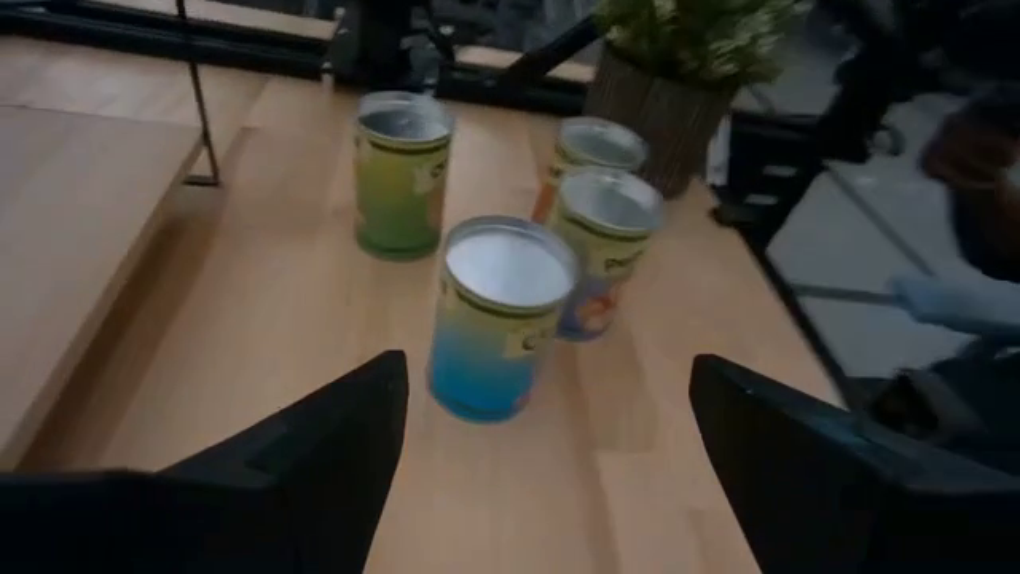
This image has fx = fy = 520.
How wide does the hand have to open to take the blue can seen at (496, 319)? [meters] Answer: 0.059 m
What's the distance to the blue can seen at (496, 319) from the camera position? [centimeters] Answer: 23.8 cm
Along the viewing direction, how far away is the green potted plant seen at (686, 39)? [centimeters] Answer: 40.4 cm
